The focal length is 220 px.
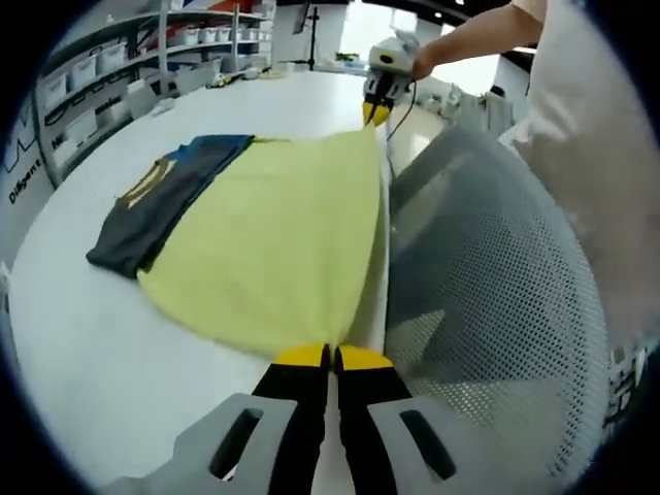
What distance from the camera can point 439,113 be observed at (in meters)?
4.126

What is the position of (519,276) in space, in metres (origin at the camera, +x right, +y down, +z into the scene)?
(0.132, 0.021, 0.114)

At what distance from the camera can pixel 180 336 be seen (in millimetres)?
154

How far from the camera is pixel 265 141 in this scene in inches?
15.19

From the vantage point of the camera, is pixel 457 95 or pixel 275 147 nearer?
pixel 275 147

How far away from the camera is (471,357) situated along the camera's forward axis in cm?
11.7

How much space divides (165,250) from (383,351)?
26.3 cm

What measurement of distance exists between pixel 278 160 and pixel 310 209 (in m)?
0.147

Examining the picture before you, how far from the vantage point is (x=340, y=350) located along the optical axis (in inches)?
4.01

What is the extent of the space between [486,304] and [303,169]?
0.301 meters

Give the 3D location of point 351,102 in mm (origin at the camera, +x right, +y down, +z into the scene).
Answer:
(61, -528, 675)

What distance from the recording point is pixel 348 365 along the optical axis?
0.281 ft

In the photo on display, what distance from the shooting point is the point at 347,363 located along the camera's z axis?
8.7 cm

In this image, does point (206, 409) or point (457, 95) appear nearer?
point (206, 409)

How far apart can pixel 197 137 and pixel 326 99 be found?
1.654 ft

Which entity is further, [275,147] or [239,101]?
[239,101]

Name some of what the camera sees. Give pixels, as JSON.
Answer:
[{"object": "white tabletop", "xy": [93, 351]}]

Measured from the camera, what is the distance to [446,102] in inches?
150.32
